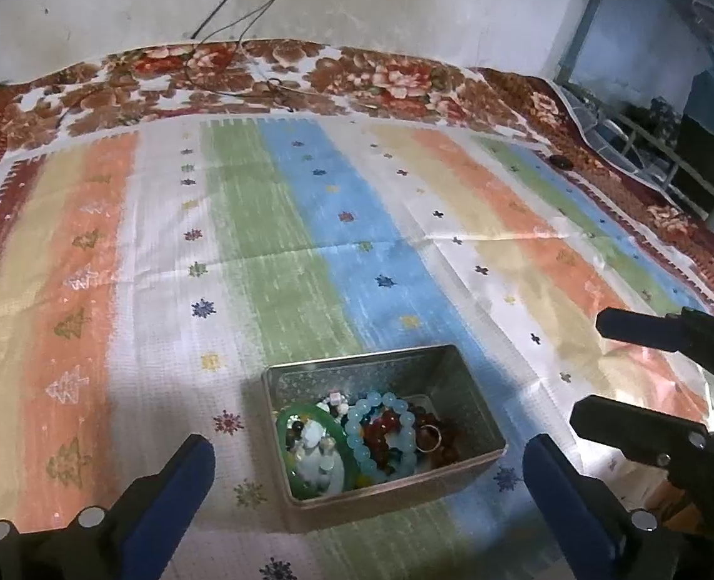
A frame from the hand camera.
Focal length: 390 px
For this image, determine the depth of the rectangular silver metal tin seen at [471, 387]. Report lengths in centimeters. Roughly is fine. 26 centimeters
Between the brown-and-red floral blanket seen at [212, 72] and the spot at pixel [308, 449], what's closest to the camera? the spot at pixel [308, 449]
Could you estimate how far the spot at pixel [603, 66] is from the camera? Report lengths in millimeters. 1226 millimeters
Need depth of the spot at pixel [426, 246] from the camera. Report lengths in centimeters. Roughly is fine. 48 centimeters
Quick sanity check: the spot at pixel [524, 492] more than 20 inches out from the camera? no
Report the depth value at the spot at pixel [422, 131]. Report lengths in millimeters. 816 millimeters
